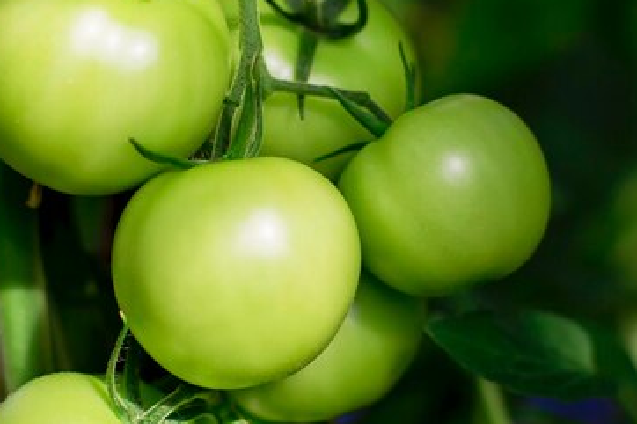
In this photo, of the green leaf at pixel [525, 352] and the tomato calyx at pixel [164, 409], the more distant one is the green leaf.
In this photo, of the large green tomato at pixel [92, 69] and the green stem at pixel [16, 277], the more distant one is the green stem.
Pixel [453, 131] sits 0.487 meters from the camera.
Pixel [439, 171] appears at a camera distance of 0.484 meters.
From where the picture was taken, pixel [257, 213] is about 0.445 meters away.
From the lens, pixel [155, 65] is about 0.452 meters away.
